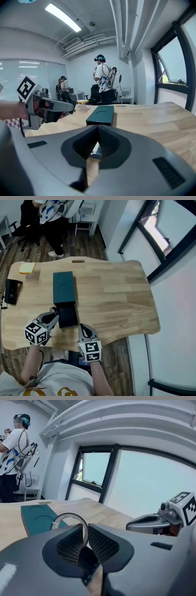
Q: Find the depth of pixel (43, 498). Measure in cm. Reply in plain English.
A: Relative to the camera, pixel (43, 498) sits at a depth of 187 cm.
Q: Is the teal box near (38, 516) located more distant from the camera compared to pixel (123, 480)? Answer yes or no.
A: No.
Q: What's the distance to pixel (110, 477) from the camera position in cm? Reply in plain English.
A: Looking through the camera, pixel (110, 477) is about 121 cm away.
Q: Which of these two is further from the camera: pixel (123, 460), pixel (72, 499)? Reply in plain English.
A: When pixel (123, 460) and pixel (72, 499) are compared by camera distance, the farther is pixel (72, 499).
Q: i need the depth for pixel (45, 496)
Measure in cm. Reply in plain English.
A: The camera is separated from pixel (45, 496) by 183 cm.
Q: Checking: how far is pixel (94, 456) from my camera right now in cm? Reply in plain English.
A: Measured from the camera, pixel (94, 456) is 151 cm away.
